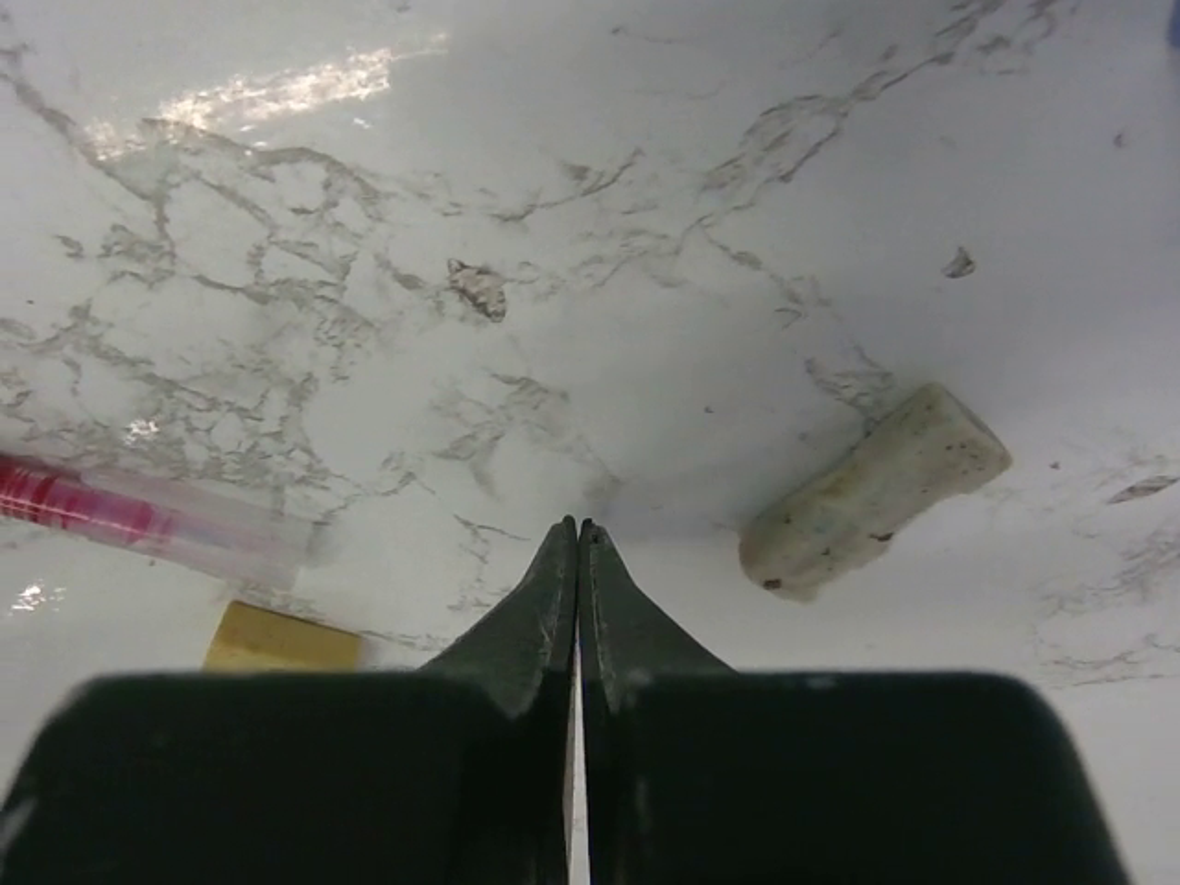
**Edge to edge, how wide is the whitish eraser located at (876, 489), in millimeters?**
about 19 millimeters

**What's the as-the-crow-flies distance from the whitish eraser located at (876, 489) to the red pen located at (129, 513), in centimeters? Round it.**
about 15 centimeters

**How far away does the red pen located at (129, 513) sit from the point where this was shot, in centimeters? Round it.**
about 14 centimeters

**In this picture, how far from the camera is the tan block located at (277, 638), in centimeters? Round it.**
about 17 centimeters

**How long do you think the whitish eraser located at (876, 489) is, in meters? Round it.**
about 0.05 meters

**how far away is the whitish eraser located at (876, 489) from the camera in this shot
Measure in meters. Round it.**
about 0.14 meters

